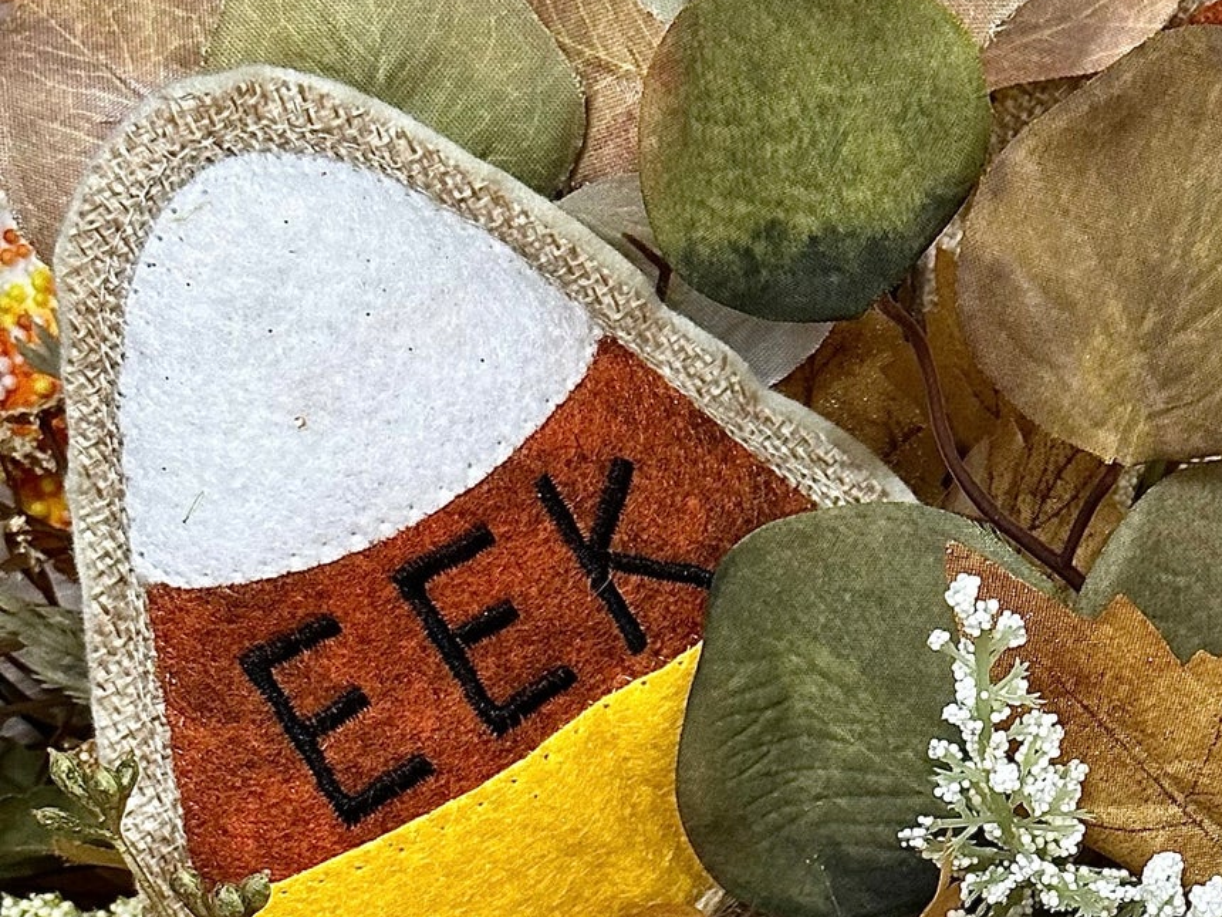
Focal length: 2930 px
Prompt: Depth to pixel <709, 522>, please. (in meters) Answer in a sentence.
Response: From the lens, pixel <709, 522> is about 0.418 meters away.

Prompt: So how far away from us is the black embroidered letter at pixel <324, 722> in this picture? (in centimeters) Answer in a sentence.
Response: The camera is separated from the black embroidered letter at pixel <324, 722> by 41.2 centimeters.

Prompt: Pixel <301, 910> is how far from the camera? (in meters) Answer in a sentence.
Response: The range from the camera to pixel <301, 910> is 0.417 meters.

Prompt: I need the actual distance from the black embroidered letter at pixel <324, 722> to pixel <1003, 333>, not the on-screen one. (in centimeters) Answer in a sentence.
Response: The distance of the black embroidered letter at pixel <324, 722> from pixel <1003, 333> is about 11.0 centimeters.

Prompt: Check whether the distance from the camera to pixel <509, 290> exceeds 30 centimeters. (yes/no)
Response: Yes

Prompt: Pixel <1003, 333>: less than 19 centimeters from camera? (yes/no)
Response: No

